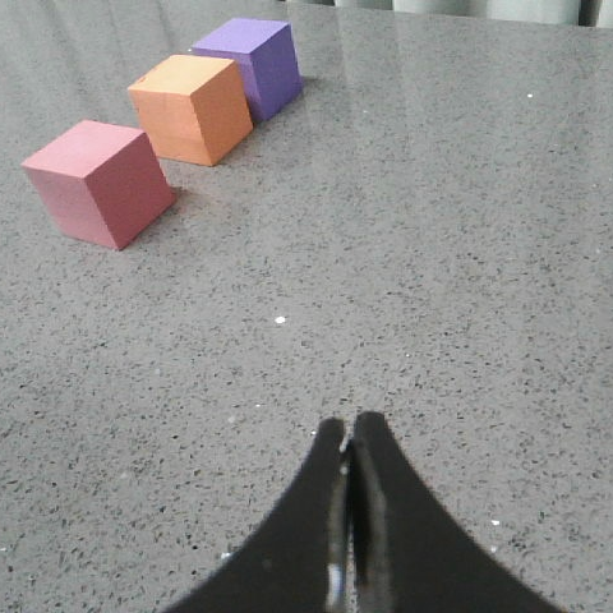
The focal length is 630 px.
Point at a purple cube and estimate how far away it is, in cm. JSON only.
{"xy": [258, 44], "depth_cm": 50.2}
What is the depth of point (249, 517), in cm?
27.6
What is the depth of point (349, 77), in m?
0.573
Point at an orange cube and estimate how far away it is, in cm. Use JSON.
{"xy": [190, 105], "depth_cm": 45.8}
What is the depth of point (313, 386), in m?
0.324
